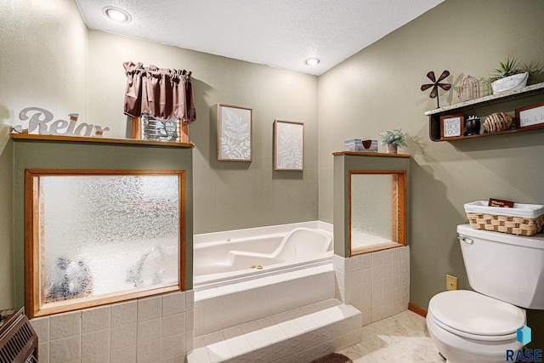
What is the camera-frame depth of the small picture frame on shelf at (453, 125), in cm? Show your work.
Edge pixels: (451, 115), (451, 139)
True size across the line of sight ≈ 18.6 cm
Apparent size = 139 − 115 = 24 px
Focal length ≈ 250 px
Distance = focal length × true size ÷ apparent size = 250 × 18.6 ÷ 24 = 193.8 cm
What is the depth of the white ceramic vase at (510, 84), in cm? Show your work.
Edge pixels: (491, 88), (528, 79)
True size across the line of sight ≈ 23.7 cm
Apparent size = √((528 − 491)² + (88 − 79)²) = 38 px
Distance = focal length × true size ÷ apparent size = 250 × 23.7 ÷ 38 = 155.9 cm
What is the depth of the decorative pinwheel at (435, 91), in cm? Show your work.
Edge pixels: (446, 70), (430, 98)
True size across the line of sight ≈ 26.6 cm
Apparent size = √((446 − 430)² + (98 − 70)²) = 32 px
Distance = focal length × true size ÷ apparent size = 250 × 26.6 ÷ 32 = 207.8 cm
